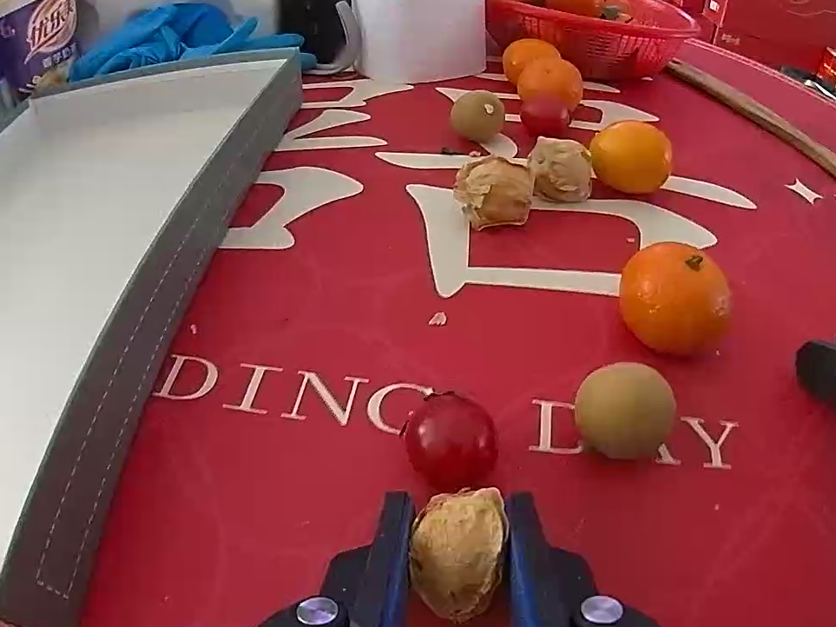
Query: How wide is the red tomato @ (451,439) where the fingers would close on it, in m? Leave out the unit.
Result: 0.024
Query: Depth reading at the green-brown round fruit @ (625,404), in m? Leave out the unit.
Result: 0.128
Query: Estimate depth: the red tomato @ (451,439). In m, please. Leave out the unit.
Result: 0.126
